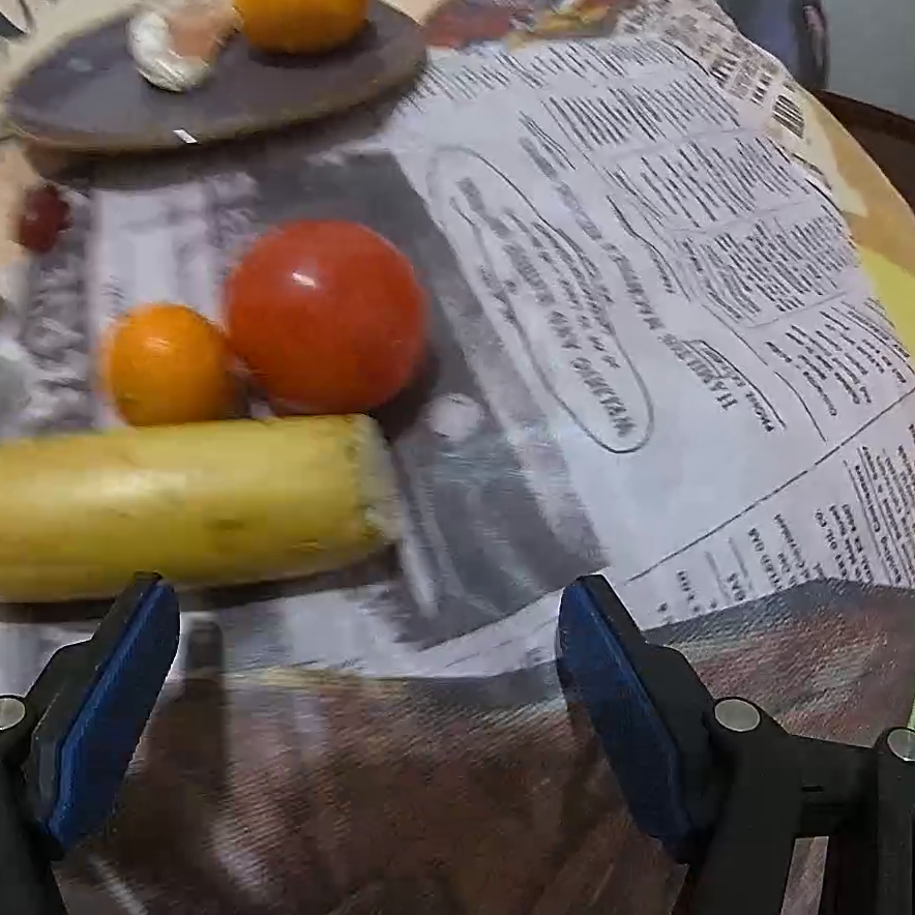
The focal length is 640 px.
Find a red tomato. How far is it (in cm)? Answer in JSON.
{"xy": [323, 303], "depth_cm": 13.2}
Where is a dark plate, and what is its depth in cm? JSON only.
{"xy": [82, 98], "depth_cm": 24.8}
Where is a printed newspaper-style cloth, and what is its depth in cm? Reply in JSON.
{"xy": [708, 379], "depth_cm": 15.0}
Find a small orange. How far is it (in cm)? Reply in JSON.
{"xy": [168, 370], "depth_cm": 13.9}
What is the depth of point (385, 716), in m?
0.120
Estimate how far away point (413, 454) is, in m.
0.153
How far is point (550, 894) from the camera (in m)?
0.095
